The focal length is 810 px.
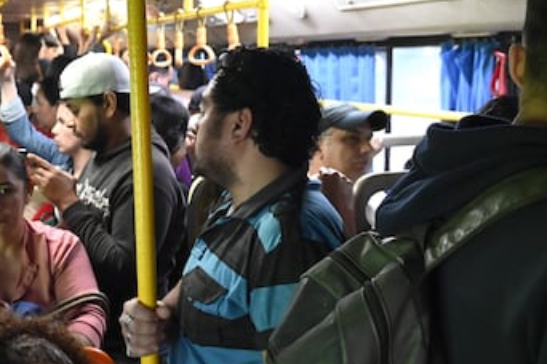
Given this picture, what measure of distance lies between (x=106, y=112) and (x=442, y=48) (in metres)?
4.17

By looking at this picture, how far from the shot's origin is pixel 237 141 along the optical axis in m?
1.90

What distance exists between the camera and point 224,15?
835cm

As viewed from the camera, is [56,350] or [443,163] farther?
[56,350]

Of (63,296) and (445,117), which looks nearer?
(63,296)

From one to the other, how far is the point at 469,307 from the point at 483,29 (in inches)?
201

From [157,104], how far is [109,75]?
826 millimetres

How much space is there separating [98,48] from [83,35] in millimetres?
1364

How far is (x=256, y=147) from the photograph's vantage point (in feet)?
6.18

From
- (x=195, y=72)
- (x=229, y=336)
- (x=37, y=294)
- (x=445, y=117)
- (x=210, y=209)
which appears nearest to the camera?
(x=229, y=336)

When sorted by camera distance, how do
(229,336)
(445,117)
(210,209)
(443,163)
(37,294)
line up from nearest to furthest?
1. (443,163)
2. (229,336)
3. (210,209)
4. (37,294)
5. (445,117)

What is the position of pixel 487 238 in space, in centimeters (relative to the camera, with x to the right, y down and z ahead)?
(30, 8, 123)

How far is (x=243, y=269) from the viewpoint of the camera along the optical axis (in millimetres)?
1756

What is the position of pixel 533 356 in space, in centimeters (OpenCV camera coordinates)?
(35, 24, 119)

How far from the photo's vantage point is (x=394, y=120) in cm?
824

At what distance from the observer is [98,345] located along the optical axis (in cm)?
269

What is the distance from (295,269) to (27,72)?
6.88 m

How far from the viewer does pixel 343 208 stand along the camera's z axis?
3279mm

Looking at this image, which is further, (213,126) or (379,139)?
(379,139)

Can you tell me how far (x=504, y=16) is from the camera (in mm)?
5333

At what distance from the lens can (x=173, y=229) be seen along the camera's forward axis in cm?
293

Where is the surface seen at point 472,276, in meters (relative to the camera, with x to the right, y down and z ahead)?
(0.29, 0.14, 1.25)

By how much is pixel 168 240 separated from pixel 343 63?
221 inches
